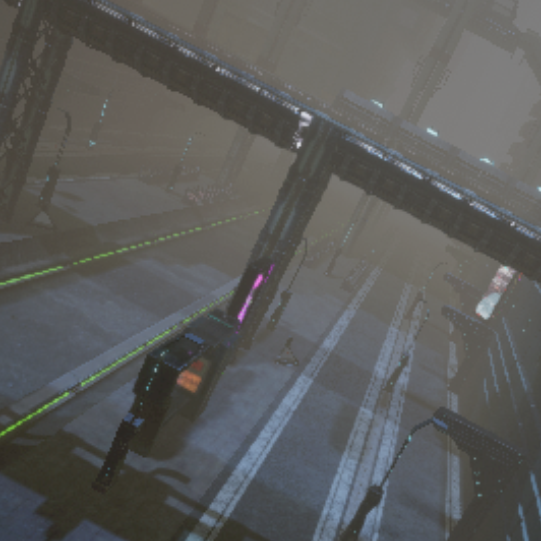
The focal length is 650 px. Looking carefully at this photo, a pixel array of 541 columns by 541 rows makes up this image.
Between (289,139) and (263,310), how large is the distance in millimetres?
8896

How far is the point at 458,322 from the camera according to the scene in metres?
39.9

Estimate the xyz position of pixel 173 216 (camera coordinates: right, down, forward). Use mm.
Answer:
(-7028, -3962, 52229)

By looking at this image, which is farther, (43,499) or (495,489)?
(495,489)

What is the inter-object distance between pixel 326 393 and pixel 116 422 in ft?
40.7

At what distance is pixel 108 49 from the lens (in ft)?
97.3

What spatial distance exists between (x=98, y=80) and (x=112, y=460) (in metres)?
50.6

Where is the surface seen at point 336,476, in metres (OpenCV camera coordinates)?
(2.77, 8.38, 25.62)

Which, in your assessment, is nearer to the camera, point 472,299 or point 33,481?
point 33,481

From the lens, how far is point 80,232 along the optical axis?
39814 mm

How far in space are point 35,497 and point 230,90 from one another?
57.8 feet

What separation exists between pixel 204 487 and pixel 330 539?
4684 mm

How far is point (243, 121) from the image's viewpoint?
1130 inches

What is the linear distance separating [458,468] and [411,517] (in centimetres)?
690

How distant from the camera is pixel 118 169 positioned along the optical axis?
56383 mm

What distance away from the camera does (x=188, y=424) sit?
24969mm

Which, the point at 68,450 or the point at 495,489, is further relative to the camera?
the point at 495,489

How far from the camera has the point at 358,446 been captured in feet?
94.5

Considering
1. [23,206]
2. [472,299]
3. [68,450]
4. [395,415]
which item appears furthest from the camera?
[472,299]

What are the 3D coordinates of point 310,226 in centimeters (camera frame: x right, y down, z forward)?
(506, -486, 7608)

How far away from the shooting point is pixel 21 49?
102 ft

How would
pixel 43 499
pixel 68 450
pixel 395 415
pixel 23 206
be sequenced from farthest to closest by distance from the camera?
pixel 23 206 → pixel 395 415 → pixel 68 450 → pixel 43 499

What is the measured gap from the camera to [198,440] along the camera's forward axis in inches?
954
